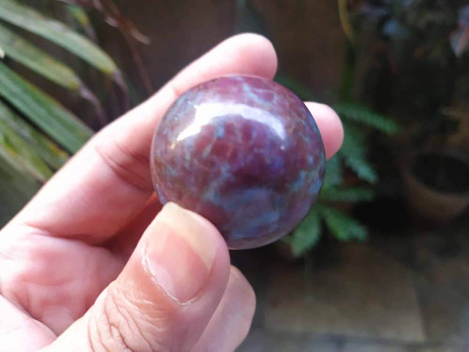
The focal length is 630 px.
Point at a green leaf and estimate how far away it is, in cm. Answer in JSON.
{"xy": [366, 117], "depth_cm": 103.5}
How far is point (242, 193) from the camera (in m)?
0.590
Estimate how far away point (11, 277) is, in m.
0.714
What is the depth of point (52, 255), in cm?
74.3
